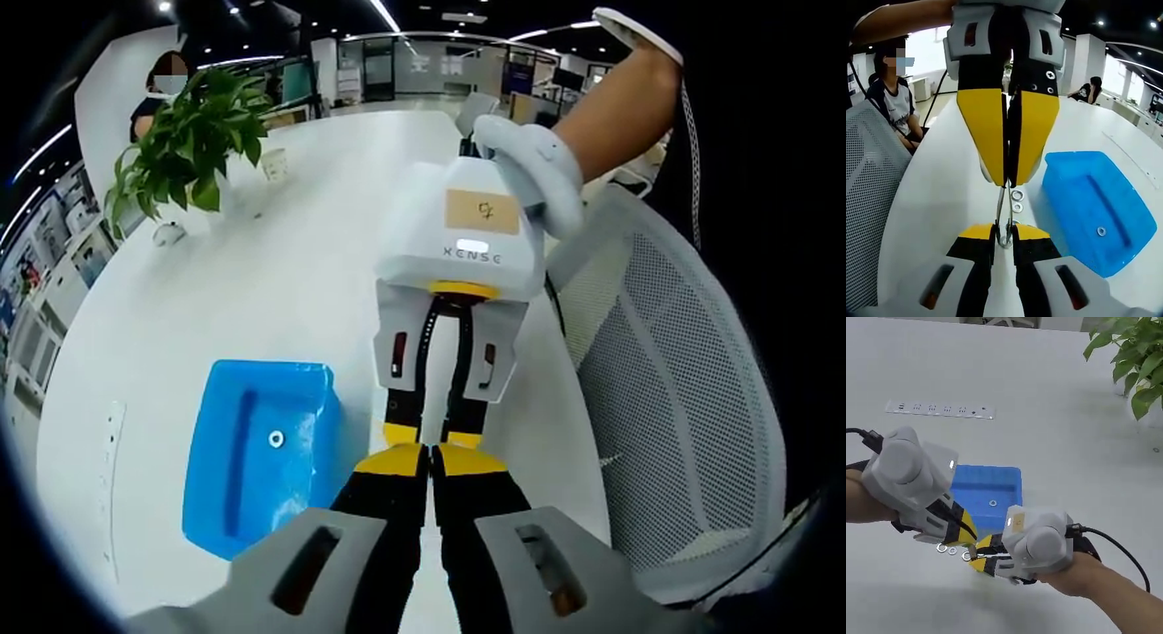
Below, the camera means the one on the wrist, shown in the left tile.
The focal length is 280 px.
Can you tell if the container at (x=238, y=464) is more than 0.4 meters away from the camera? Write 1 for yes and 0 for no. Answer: 0
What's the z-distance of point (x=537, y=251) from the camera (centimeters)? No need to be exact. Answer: That's 9 centimeters.
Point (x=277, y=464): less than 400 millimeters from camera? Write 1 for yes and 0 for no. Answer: 1
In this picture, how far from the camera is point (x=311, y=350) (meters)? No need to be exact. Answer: Its depth is about 0.27 meters.
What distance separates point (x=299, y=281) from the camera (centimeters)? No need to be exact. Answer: 33 centimeters from the camera.
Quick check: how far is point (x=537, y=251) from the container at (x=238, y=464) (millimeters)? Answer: Just about 277 millimeters.
